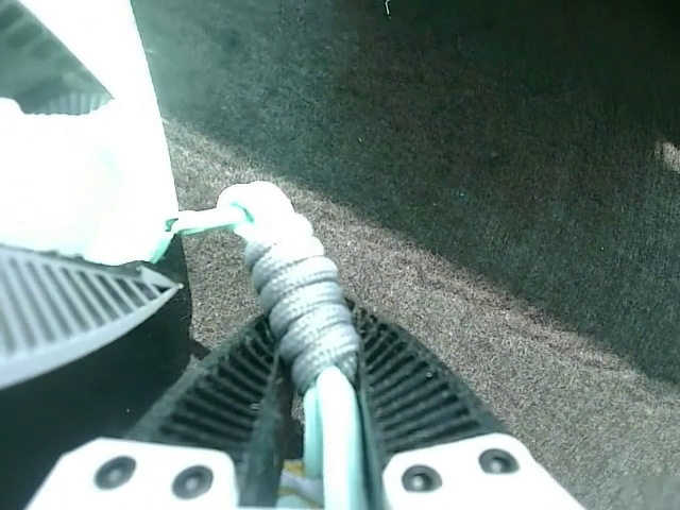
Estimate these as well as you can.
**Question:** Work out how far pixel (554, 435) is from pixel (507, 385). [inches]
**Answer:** Approx. 1.2 inches.

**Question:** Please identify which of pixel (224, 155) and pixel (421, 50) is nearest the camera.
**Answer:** Pixel (224, 155).

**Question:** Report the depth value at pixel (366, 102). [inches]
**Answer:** Approx. 8.9 inches.

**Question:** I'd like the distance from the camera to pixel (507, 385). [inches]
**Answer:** Approx. 8.4 inches.

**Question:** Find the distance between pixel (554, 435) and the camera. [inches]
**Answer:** Approx. 8.5 inches.

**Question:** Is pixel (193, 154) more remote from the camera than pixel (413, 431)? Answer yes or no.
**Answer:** Yes.

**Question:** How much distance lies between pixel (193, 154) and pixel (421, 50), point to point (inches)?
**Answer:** Approx. 5.1 inches.

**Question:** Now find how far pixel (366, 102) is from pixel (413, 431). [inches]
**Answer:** Approx. 6.8 inches.

